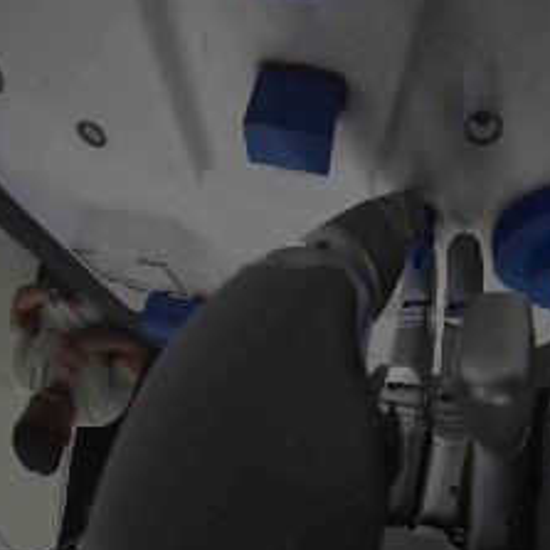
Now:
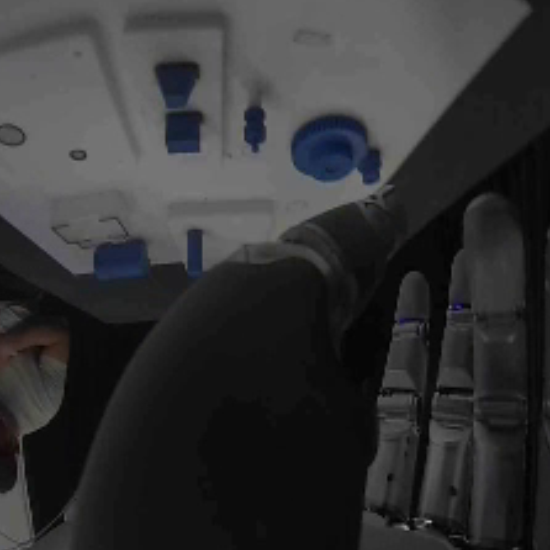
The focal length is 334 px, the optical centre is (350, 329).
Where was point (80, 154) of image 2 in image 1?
[94, 133]
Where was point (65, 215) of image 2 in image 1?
[95, 237]
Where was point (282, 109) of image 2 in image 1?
[521, 140]
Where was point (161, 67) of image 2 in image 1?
out of view
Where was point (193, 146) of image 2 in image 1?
[314, 156]
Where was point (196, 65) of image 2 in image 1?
out of view
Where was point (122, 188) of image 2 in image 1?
[179, 220]
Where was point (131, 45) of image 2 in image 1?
out of view
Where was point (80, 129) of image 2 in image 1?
[82, 74]
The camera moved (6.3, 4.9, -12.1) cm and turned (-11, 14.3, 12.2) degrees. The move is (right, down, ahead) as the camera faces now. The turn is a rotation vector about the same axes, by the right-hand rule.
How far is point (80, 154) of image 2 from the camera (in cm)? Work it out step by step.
Same point in image 1: (94, 133)
Lens distortion: too large to triangulate
Depth ≈ 17.6 cm
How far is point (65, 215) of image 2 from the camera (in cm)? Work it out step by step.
Same point in image 1: (95, 237)
Lens distortion: too large to triangulate
Depth ≈ 22.5 cm
